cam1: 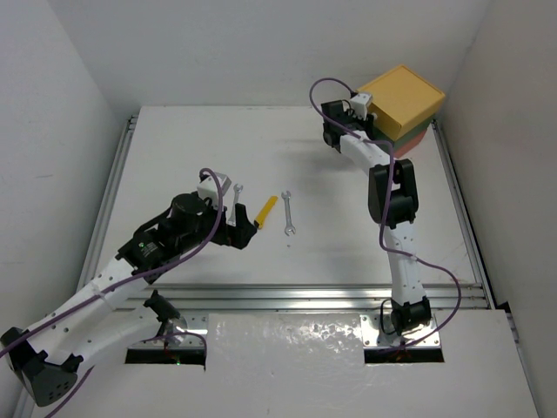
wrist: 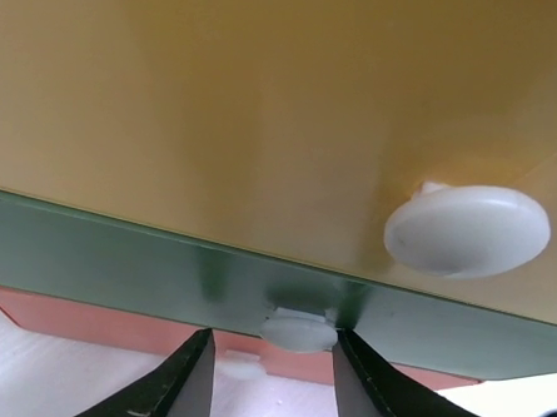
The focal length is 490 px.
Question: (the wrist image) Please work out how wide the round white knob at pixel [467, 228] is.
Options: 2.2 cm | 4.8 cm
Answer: 2.2 cm

